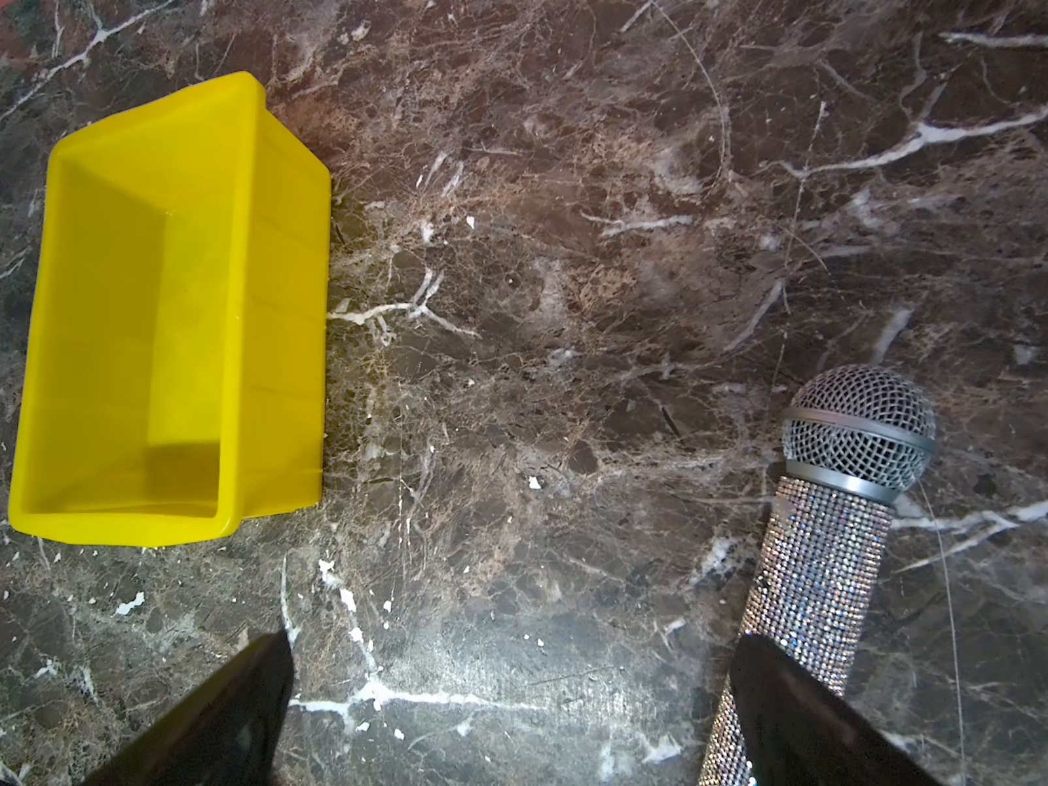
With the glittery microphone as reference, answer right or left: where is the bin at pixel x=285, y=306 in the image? Left
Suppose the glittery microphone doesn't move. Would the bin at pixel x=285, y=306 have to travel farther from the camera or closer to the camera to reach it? Closer
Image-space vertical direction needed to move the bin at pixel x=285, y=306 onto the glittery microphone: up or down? Down
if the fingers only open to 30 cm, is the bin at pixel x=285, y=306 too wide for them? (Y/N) N
